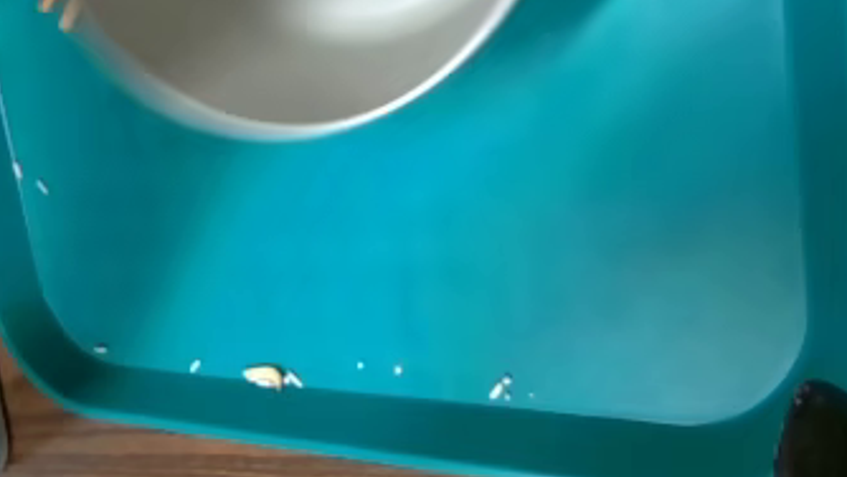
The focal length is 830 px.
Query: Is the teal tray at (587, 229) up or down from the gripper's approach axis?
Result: Down.
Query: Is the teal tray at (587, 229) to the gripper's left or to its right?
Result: Right.
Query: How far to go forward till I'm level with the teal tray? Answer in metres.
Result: Roughly 0.115 m.
